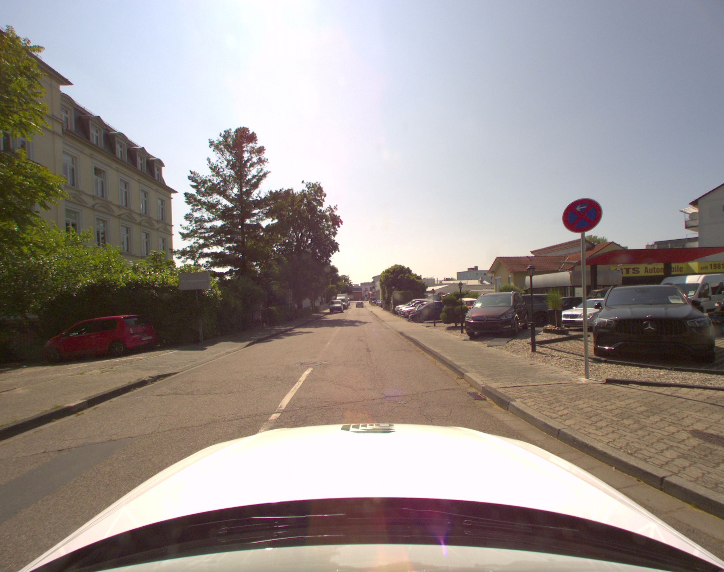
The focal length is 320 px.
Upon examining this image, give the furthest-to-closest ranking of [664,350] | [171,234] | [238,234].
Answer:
[171,234], [238,234], [664,350]

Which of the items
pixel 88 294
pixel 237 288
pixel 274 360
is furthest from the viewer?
pixel 237 288

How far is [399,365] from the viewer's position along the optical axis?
25.5 ft

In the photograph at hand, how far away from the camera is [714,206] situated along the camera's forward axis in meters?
39.4

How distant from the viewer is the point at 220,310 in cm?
1519

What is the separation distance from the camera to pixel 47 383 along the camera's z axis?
6325mm

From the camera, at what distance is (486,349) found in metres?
9.46

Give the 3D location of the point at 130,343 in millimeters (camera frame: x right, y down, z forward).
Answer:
(-8207, 2029, 11442)

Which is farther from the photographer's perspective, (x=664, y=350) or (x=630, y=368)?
(x=664, y=350)

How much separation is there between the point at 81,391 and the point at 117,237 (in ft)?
80.0

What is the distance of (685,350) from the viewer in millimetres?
6250

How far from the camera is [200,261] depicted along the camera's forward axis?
26.0 meters

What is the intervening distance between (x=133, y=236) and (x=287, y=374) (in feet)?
88.5

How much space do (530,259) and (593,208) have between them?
41.8 meters

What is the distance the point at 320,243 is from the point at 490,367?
86.3 feet

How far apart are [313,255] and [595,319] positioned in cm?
2701

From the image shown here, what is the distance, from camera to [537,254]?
5296 centimetres

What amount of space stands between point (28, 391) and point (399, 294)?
36.3 metres

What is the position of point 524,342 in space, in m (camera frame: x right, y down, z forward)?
(5.02, 1.74, 9.94)

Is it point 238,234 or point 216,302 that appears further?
point 238,234

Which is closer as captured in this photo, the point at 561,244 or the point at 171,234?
the point at 171,234

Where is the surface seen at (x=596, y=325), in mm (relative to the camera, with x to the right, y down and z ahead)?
(5431, 905, 7446)

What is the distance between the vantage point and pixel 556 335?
11.2m
